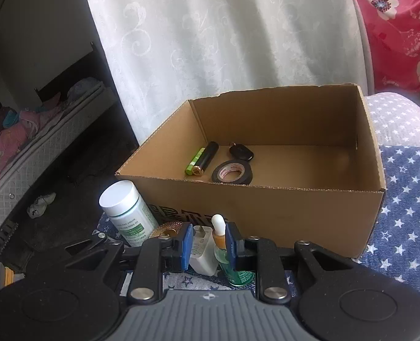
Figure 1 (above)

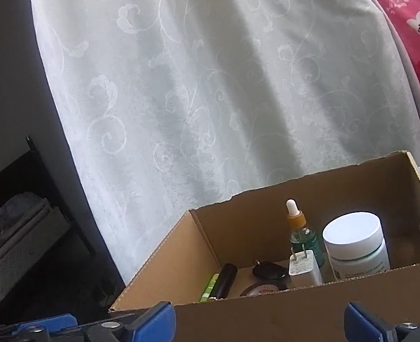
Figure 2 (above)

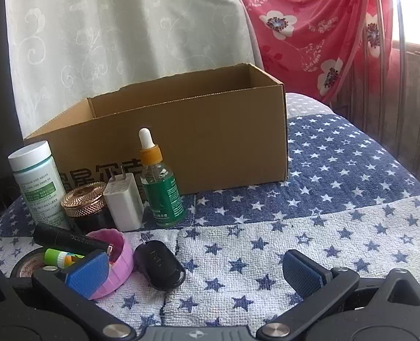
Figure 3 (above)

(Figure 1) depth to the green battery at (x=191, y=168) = 41.6 centimetres
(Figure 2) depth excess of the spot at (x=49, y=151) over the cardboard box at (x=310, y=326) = 197.6 centimetres
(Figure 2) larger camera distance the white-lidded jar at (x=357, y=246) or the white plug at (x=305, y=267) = the white plug
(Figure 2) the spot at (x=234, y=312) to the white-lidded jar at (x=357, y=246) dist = 11.0 centimetres
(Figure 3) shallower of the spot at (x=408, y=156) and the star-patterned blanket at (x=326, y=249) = the star-patterned blanket at (x=326, y=249)
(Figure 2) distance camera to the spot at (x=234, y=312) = 25.2 centimetres
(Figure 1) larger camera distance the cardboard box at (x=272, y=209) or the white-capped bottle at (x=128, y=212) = the white-capped bottle
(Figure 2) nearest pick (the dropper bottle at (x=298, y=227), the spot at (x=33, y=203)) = the dropper bottle at (x=298, y=227)
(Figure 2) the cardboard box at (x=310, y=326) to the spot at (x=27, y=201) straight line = 234.9 centimetres
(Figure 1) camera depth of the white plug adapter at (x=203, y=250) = 23.4 centimetres
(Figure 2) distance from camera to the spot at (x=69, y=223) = 227.9 centimetres
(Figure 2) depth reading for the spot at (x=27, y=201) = 216.6 centimetres
